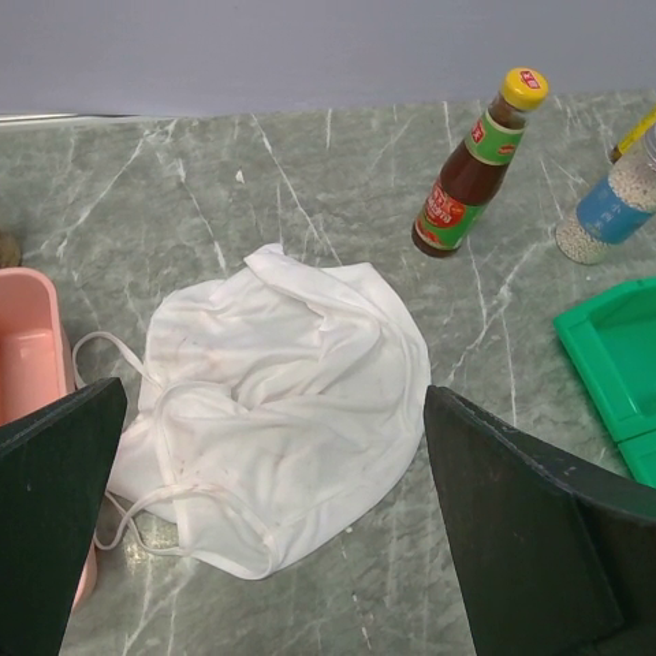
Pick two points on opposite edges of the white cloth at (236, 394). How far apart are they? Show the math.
Actual size ≈ 24.0 cm
Edges: (183, 288), (315, 549)
Size in pixels = sqrt((315 - 183)^2 + (549 - 288)^2) = 292 px
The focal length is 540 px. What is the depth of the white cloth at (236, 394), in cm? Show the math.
Distance = focal length * actual size / size in pixels = 540 * 24.0 / 292 = 44.4 cm
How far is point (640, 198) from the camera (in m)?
0.48
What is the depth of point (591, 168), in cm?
63.7
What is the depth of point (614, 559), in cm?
6.1
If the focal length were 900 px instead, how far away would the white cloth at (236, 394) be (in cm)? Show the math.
Distance = focal length * actual size / size in pixels = 900 * 24.0 / 292 = 74.0 cm
